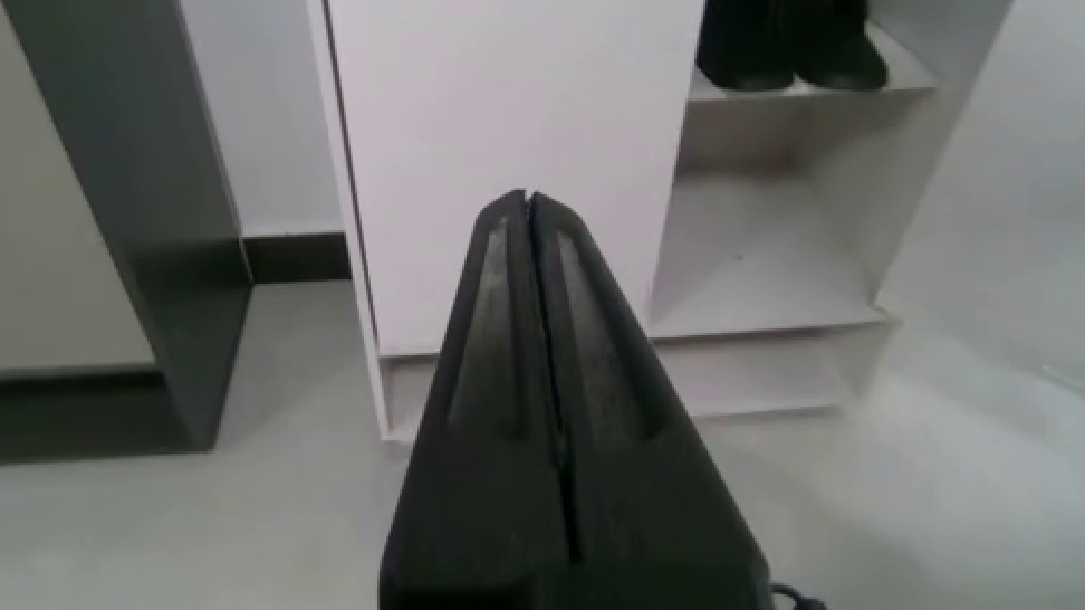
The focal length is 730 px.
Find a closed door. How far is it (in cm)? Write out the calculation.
Position in the image: (516, 39)
Endpoints: (344, 96), (684, 96)
Size in the image = 684 - 344 = 340 px
True size ~ 22.5 cm
Distance from the camera = focal length * true size / size in the image = 730 * 22.5 / 340 = 48.3 cm
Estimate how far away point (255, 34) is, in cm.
70.3
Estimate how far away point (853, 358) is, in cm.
70.2
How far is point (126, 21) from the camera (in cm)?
56.7
